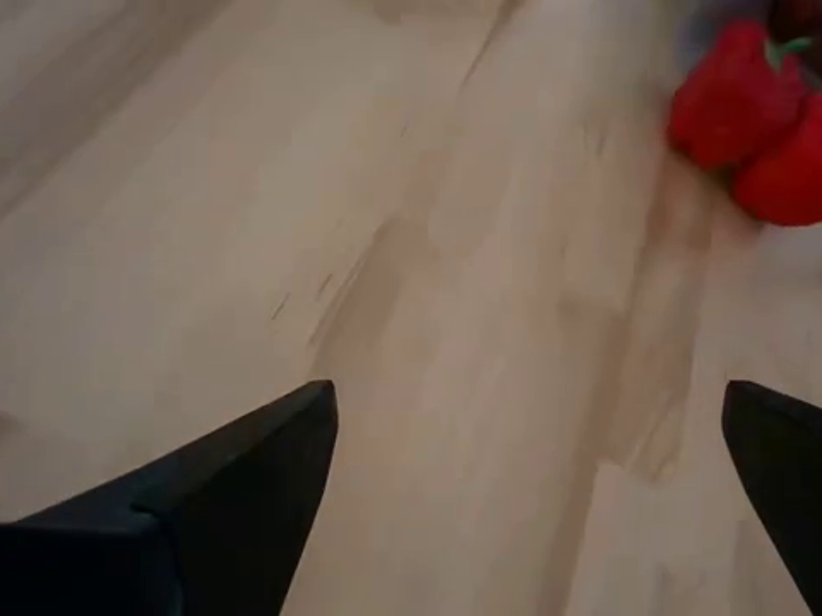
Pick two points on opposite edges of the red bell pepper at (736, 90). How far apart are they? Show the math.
True span ≈ 6.7 cm
Opposite edges: (700, 63), (787, 129)
Span in pixels = √((787 - 700)² + (129 - 63)²) = 109 px
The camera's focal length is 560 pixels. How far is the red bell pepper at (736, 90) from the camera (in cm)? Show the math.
Depth = focal length · true span / span in pixels = 560 · 6.7 / 109 = 34.4 cm
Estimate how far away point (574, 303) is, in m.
0.29
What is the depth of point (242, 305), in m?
0.21
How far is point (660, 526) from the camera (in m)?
0.27
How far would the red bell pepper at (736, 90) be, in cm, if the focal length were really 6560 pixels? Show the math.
Depth = focal length · true span / span in pixels = 6560 · 6.7 / 109 = 403.2 cm
